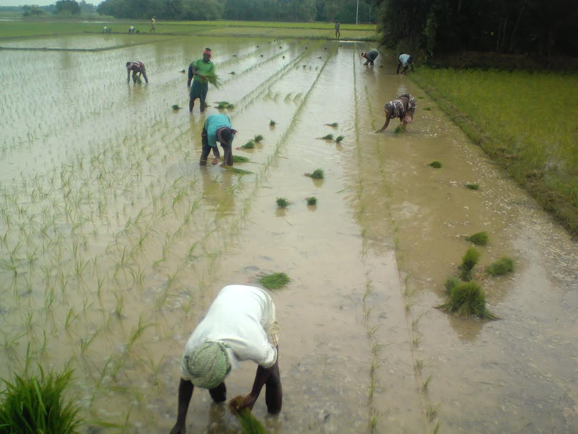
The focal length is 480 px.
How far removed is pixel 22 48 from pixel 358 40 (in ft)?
58.9

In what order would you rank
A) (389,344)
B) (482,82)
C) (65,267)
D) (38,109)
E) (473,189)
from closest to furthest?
1. (389,344)
2. (65,267)
3. (473,189)
4. (38,109)
5. (482,82)

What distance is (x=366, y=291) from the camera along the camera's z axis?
375cm

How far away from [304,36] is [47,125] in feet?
82.6

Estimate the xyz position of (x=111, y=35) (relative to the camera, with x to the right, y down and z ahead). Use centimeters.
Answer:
(-1052, -1069, 2830)

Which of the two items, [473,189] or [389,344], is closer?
[389,344]

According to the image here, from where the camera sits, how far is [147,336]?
3.11m

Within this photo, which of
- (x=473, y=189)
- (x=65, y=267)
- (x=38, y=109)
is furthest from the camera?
(x=38, y=109)

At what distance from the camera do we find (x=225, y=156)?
20.2ft

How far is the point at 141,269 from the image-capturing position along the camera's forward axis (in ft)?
12.7

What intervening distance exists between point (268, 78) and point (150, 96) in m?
4.37

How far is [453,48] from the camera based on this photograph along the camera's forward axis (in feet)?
60.0

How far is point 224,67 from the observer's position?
54.0 feet

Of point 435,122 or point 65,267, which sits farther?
point 435,122

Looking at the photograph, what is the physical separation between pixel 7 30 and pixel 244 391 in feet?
103

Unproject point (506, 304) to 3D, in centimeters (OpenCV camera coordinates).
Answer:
(166, 66, 368)

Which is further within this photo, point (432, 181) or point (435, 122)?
point (435, 122)

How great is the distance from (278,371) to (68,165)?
4.87 metres

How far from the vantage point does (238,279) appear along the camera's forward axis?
3.80 meters

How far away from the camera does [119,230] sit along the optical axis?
4.51 meters

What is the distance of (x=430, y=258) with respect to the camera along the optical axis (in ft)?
14.1

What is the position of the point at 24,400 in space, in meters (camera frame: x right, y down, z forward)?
(-1.12, 0.78, 2.04)

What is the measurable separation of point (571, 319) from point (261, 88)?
1040 centimetres
